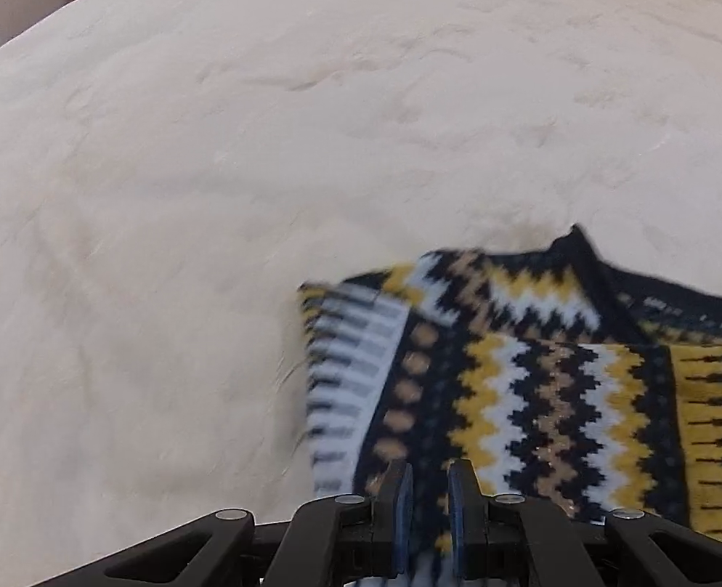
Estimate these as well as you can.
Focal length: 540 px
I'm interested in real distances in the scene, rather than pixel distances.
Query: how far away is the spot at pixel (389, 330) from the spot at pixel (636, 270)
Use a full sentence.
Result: The estimated distance from the spot at pixel (389, 330) to the spot at pixel (636, 270) is 7.3 in.
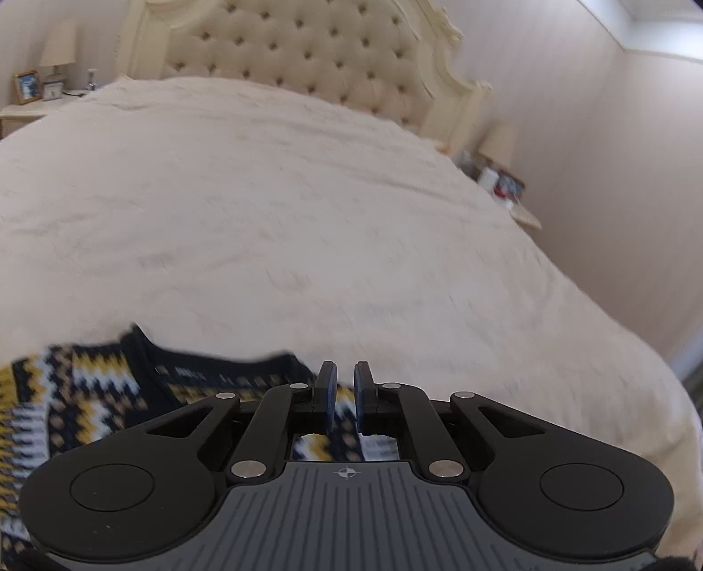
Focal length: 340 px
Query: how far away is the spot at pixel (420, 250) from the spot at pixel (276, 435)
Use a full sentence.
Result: The estimated distance from the spot at pixel (420, 250) to the spot at pixel (276, 435) is 20.3 in.
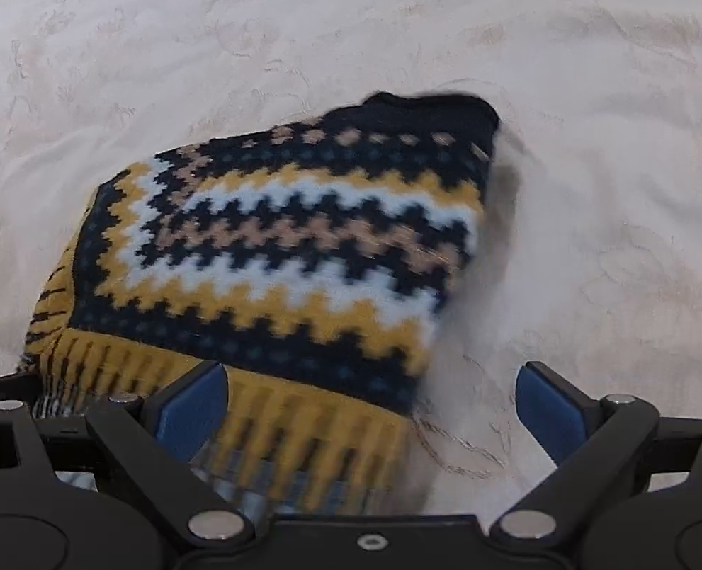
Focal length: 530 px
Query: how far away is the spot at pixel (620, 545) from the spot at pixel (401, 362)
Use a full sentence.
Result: The estimated distance from the spot at pixel (620, 545) to the spot at pixel (401, 362) is 5.1 in.
